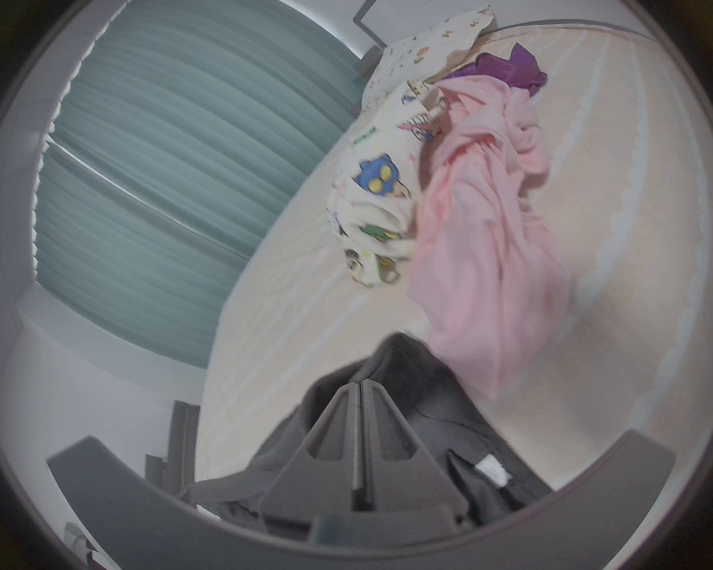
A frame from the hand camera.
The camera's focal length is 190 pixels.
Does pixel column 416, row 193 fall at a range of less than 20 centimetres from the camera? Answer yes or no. yes
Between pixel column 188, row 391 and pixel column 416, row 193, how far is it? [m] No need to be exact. I'd say 2.67 metres.
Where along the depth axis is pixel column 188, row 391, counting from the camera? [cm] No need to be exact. Estimated at 156 centimetres.
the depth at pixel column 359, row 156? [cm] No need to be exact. About 17 centimetres.
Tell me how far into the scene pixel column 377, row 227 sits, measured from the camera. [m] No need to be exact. Somewhere near 0.18 metres.
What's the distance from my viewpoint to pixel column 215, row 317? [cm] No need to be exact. 162 centimetres, roughly.
